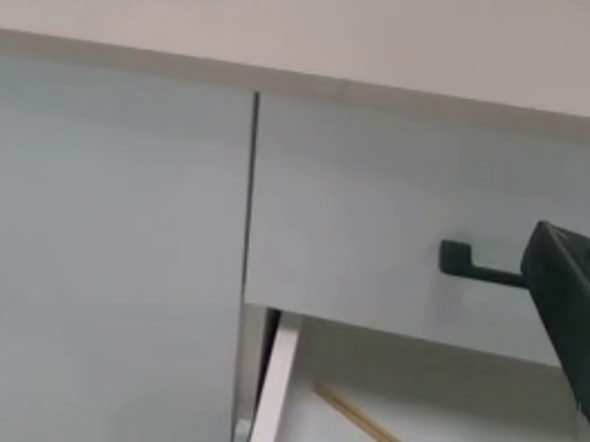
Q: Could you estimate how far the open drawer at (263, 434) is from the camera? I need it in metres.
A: It's 0.542 metres away.
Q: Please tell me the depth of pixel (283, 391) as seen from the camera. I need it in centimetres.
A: It's 57.1 centimetres away.
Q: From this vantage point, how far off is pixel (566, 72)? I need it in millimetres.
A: Maybe 461 millimetres.
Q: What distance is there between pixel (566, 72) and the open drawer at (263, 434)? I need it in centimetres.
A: The distance is about 31.5 centimetres.
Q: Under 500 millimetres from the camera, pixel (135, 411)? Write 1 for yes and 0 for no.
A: 0
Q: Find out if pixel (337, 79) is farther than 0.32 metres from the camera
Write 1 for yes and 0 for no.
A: 1
